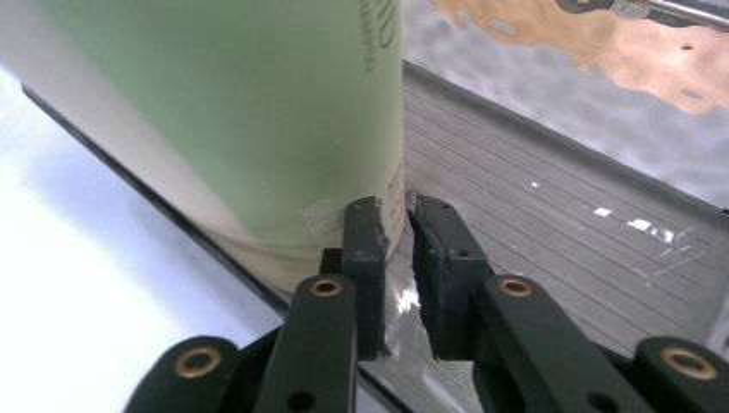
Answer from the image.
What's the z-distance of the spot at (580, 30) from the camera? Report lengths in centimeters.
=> Roughly 14.7cm
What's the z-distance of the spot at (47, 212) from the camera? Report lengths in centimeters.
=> Roughly 20.5cm
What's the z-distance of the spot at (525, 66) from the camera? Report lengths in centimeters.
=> Roughly 17.5cm
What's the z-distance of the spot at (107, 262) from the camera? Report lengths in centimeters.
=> Roughly 18.8cm
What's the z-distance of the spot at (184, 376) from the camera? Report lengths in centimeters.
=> Roughly 5.3cm
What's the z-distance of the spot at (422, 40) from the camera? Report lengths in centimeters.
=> Roughly 20.5cm
